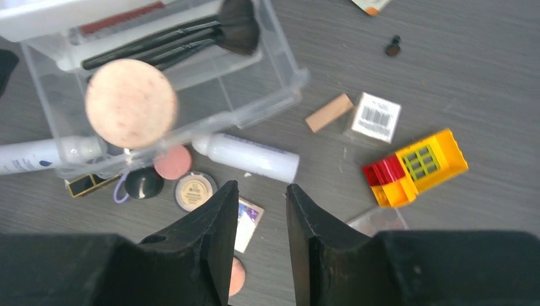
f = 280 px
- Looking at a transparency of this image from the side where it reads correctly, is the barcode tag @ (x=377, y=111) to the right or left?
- right
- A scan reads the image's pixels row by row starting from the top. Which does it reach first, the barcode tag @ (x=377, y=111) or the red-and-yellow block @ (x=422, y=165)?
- the barcode tag
